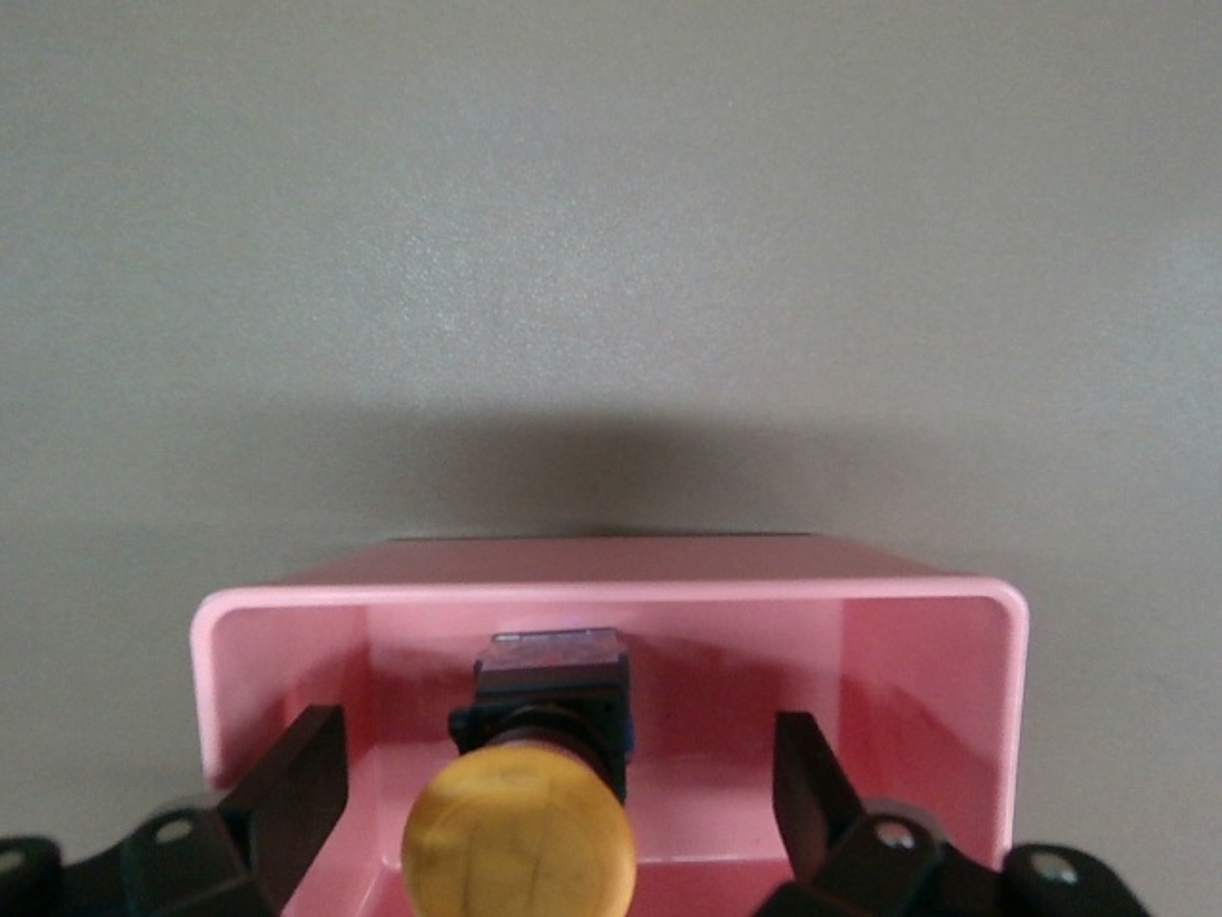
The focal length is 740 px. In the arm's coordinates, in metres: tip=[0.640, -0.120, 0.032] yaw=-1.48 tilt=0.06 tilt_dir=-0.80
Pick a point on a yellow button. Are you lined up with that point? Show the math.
Yellow button: at (522, 831)
Going straight down, the gripper lands at: (567, 730)
Error right in the image ≈ -0.006 m
Error up in the image ≈ 0.005 m, ignoring height (the point only appears below the landing spot because of the viewpoint)
Image right, in the arm's axes = (cos(yaw), sin(yaw)) = (cos(-1.48), sin(-1.48)) = (0.091, -0.996)
Image up, in the arm's axes = (-sin(yaw), cos(yaw)) = (0.996, 0.091)
Move = error right × image right + error up × image up = -0.006 × (0.091, -0.996) + 0.005 × (0.996, 0.091) = (0.004, 0.006) m
New position = tip + move = (0.640, -0.120) + (0.004, 0.006) = (0.644, -0.114) m
Distance to move = √(0.004² + 0.006²) = 0.007 m
Lined up (within 0.02 m)? 0.007 < 0.02, so yes
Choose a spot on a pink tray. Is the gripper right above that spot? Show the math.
Pink tray: at (611, 595)
Going straight down, the gripper lands at: (567, 730)
Error right in the image ≈ 0.010 m
Error up in the image ≈ 0.039 m
Image right, in the arm's axes = (cos(yaw), sin(yaw)) = (cos(-1.48), sin(-1.48)) = (0.091, -0.996)
Image up, in the arm's axes = (-sin(yaw), cos(yaw)) = (0.996, 0.091)
Move = error right × image right + error up × image up = 0.010 × (0.091, -0.996) + 0.039 × (0.996, 0.091) = (0.040, -0.006) m
New position = tip + move = (0.640, -0.120) + (0.040, -0.006) = (0.680, -0.126) m
Distance to move = √(0.040² + (-0.006)²) = 0.040 m
Lined up (within 0.02 m)? 0.040 ≥ 0.02, so no
